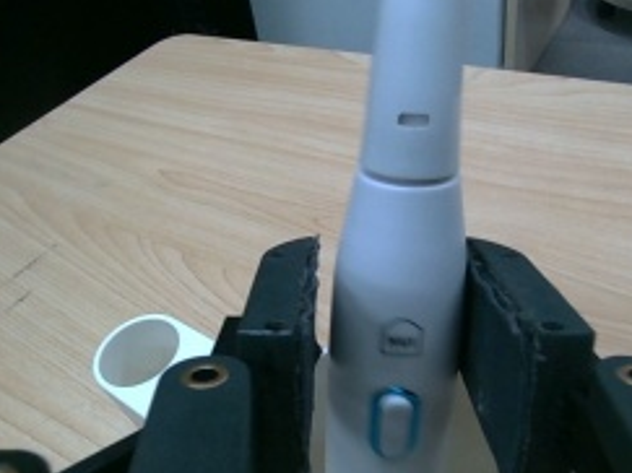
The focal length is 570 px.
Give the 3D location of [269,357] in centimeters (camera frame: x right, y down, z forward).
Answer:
(-0.6, 1.6, 7.3)

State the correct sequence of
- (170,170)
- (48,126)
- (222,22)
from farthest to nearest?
1. (222,22)
2. (48,126)
3. (170,170)

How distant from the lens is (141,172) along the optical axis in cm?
37.7

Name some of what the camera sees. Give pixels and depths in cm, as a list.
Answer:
- toothbrush (401,198): 8.3 cm

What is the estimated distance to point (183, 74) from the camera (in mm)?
480

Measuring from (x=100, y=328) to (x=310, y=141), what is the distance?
173mm

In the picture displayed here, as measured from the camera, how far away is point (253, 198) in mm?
335

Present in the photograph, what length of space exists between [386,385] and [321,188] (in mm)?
246

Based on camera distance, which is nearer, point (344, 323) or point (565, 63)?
point (344, 323)

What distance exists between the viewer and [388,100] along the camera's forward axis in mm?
82

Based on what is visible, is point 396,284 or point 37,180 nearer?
point 396,284

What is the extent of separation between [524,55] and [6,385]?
1.484m

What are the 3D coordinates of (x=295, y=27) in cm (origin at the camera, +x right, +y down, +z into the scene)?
(-4.8, -50.0, 136.4)

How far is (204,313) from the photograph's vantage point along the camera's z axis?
274 mm

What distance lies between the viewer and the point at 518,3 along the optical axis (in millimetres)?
1295

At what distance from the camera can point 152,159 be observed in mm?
388

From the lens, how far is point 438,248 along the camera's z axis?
8.5 centimetres

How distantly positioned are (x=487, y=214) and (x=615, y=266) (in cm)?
6.6
